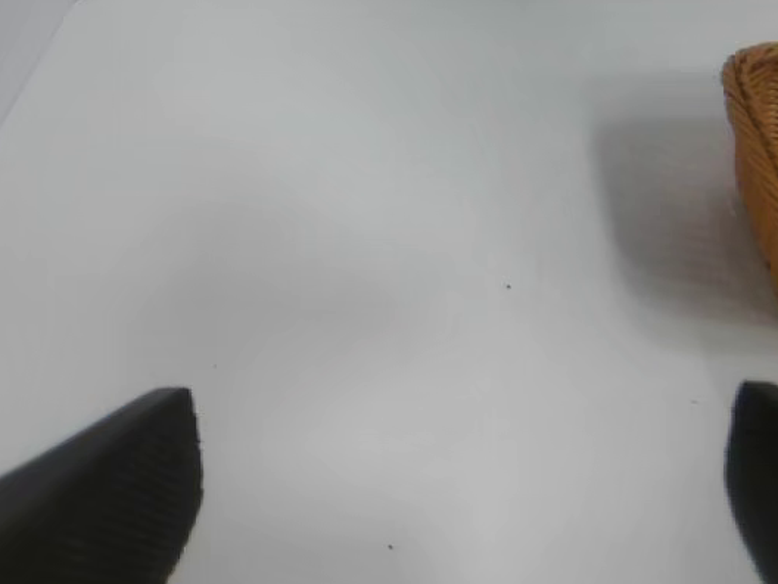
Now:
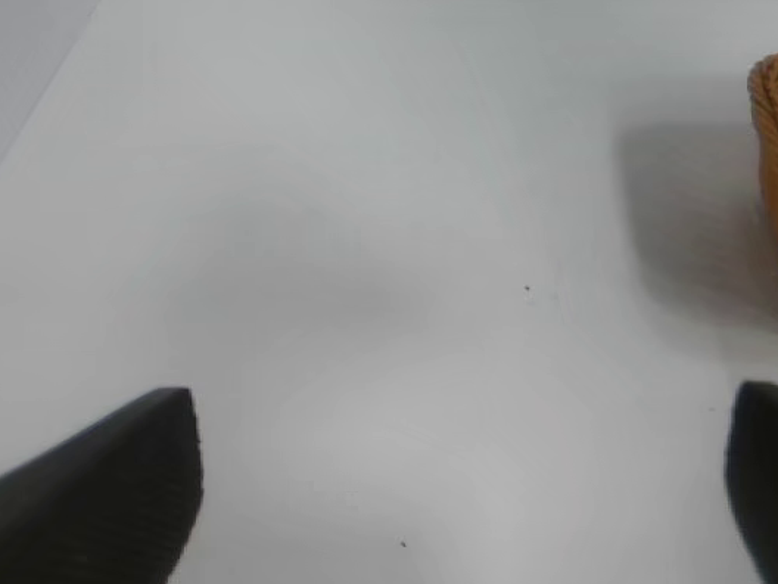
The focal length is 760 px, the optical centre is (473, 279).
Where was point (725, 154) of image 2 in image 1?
[701, 148]
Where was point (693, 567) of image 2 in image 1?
[679, 558]
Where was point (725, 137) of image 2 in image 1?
[701, 132]
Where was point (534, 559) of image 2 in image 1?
[522, 557]
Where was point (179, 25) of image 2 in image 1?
[151, 32]
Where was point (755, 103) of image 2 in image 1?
[729, 97]
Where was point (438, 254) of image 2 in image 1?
[419, 255]
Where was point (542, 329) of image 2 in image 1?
[525, 327]
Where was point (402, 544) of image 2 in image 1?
[390, 547]
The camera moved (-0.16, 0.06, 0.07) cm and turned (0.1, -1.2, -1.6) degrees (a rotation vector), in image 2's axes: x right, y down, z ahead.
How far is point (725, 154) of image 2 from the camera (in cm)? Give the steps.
Match in image 1: (701, 148)
Lens distortion: small
With the camera's turn undone = (701, 148) rotated by (-0.1, 1.2, 1.6) degrees = (722, 155)
Shift in x = 722 - 725 = -3 px, too small to triangulate
Depth by eye: about 55.1 cm
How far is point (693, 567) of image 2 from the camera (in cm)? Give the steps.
Match in image 1: (679, 558)
Lens distortion: small
With the camera's turn undone = (679, 558) rotated by (-0.1, 1.2, 1.6) degrees = (688, 567)
Shift in x = 688 - 693 = -5 px, too small to triangulate
Depth by eye: about 36.0 cm
